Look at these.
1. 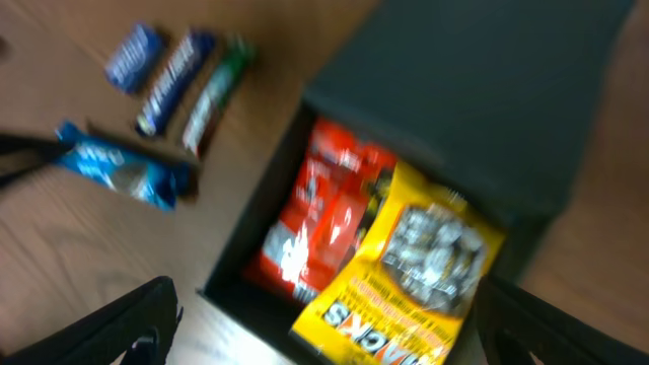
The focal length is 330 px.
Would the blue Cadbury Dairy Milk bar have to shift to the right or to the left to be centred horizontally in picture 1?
Right
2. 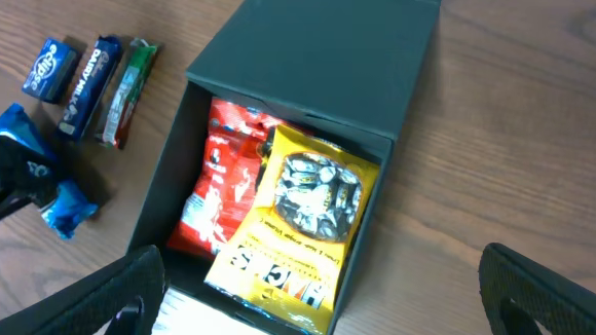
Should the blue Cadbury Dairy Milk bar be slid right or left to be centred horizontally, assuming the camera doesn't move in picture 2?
Right
